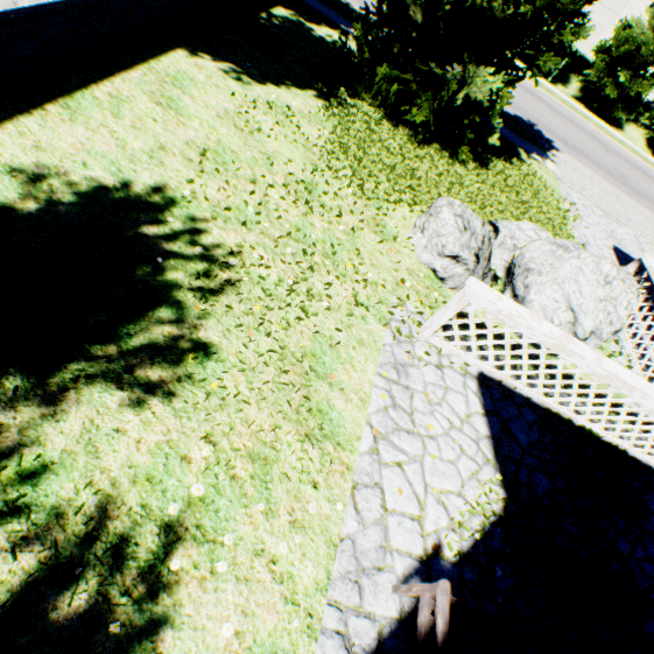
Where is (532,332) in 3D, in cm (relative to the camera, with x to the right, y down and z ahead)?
(264, 8, 494)

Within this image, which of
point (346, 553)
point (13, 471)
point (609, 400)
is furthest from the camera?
point (609, 400)

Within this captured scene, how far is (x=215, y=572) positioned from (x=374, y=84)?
10136 millimetres

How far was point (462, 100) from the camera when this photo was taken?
29.5 feet

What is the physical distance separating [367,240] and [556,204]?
8500 mm

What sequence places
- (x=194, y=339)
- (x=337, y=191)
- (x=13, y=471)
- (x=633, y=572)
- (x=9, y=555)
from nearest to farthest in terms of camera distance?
(x=9, y=555) < (x=13, y=471) < (x=194, y=339) < (x=633, y=572) < (x=337, y=191)

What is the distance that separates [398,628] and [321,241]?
4769 millimetres

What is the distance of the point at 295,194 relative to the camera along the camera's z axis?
618 cm

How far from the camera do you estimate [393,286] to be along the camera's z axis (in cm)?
593

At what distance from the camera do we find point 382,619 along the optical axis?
3142 millimetres

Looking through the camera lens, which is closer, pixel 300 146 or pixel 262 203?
pixel 262 203

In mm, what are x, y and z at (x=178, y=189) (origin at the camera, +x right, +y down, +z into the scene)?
(-2015, -1854, 5066)

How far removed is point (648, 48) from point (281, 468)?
31.0m

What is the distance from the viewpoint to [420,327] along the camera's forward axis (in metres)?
5.55

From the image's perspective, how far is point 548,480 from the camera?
4.99 m

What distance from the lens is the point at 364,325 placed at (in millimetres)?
5133

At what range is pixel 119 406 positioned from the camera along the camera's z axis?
3.19 meters

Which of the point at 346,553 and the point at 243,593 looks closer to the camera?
the point at 243,593

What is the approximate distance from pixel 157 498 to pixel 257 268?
2.93 meters

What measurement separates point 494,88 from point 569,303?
521cm

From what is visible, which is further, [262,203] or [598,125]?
[598,125]

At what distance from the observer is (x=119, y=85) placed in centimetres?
579

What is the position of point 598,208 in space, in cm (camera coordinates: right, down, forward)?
(945, -412, 1365)
